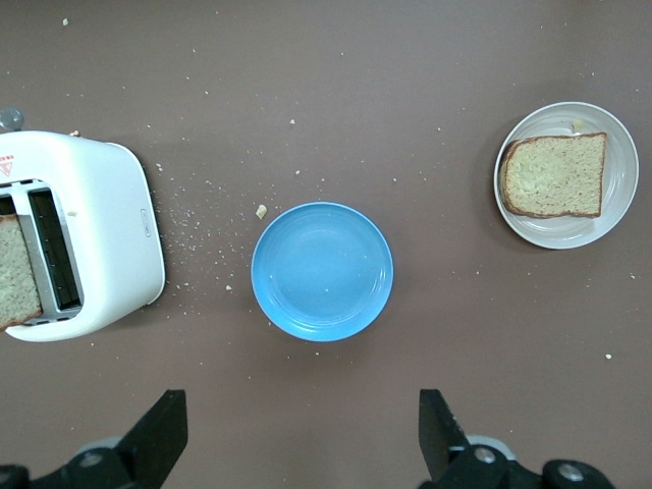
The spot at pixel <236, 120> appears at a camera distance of 0.544 metres.
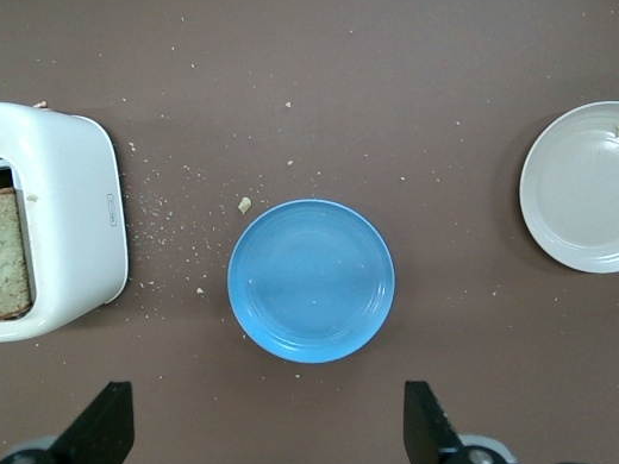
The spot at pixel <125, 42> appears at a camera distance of 0.541 metres.
